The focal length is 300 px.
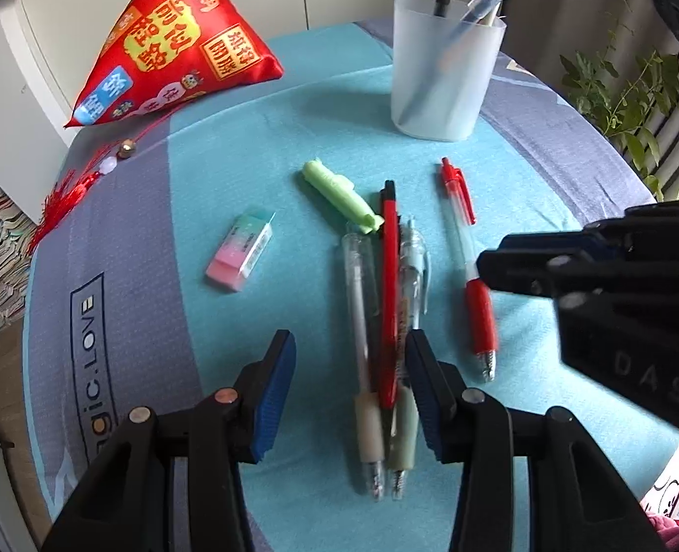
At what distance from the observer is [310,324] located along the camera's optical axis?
5.67 inches

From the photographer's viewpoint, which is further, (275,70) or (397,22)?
(275,70)

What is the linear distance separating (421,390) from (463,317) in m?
0.061

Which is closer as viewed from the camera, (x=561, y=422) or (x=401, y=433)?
(x=561, y=422)

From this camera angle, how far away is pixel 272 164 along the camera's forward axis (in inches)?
7.60

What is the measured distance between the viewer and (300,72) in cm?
25.0

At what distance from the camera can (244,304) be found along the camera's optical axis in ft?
0.495

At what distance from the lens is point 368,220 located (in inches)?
5.95

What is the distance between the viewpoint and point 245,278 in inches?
6.11

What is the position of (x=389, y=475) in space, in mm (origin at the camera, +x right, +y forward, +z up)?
(20, 110, -87)

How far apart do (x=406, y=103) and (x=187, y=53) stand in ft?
0.619

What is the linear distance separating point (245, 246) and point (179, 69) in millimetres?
186

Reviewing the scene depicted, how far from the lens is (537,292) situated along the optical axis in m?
0.091

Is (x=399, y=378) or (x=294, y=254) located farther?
(x=294, y=254)

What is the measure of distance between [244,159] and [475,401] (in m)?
0.201

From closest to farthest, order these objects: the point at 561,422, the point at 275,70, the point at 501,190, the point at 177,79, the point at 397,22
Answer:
the point at 561,422 → the point at 397,22 → the point at 501,190 → the point at 177,79 → the point at 275,70

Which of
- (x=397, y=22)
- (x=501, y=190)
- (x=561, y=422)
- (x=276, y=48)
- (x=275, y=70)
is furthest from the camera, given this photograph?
(x=276, y=48)

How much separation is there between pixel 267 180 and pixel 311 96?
10.2 cm

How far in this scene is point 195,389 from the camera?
0.131m

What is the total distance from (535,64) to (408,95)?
766 mm

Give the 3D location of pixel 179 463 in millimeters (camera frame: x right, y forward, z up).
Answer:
(-80, 113, -93)

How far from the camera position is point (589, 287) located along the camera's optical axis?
61mm

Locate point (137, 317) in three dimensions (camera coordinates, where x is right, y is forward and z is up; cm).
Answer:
(-12.0, 14.9, -2.6)
